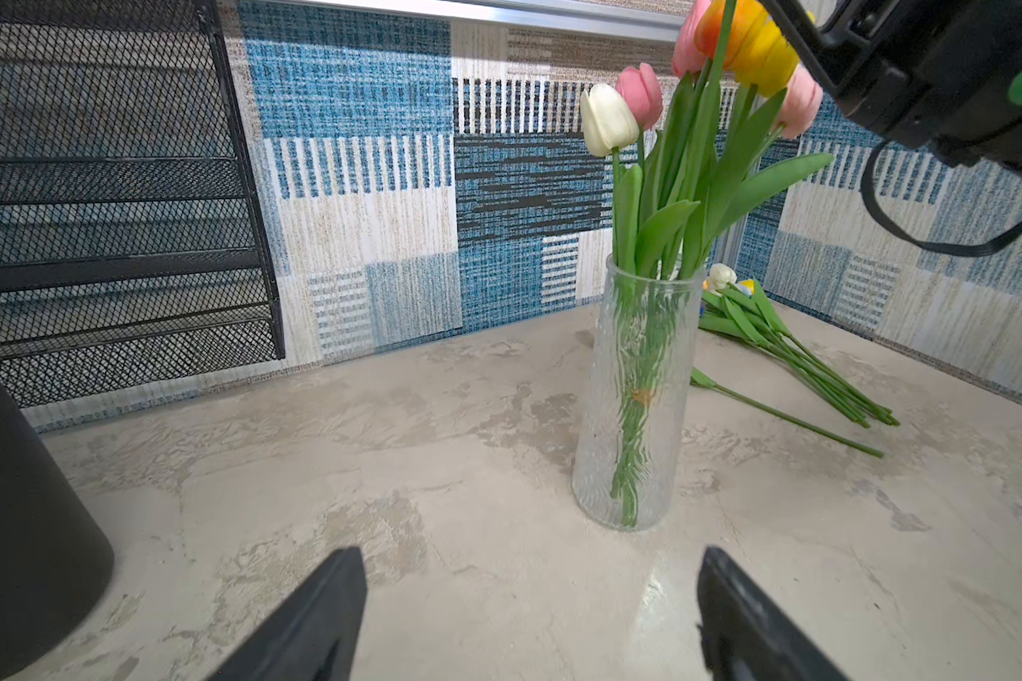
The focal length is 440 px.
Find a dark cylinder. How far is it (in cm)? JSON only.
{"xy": [16, 547], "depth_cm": 25.0}
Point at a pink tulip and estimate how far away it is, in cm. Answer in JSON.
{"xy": [636, 83], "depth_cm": 29.5}
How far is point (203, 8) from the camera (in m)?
0.38
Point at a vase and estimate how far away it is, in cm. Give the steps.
Position in the image: (649, 310)
Edges: (587, 388), (685, 403)
Apparent size = sqrt((685 - 587)**2 + (403 - 388)**2) = 99 px
Actual size ~ 7.0 cm
Distance from the camera = focal length * actual size / apparent size = 440 * 7.0 / 99 = 31.1 cm
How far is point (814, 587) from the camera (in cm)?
32.0
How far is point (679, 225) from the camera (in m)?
0.25
